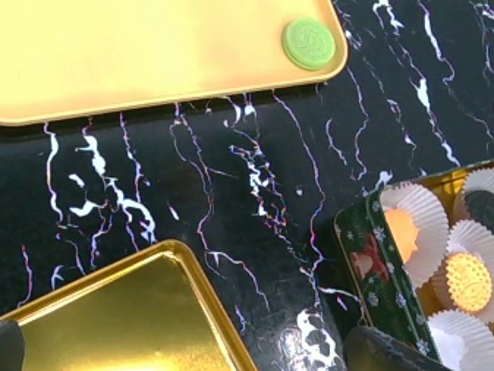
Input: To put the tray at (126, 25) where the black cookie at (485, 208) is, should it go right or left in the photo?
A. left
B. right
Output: B.
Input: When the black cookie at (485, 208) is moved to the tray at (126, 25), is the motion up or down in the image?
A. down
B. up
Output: B.
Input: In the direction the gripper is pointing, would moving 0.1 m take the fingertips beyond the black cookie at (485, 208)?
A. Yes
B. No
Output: B.
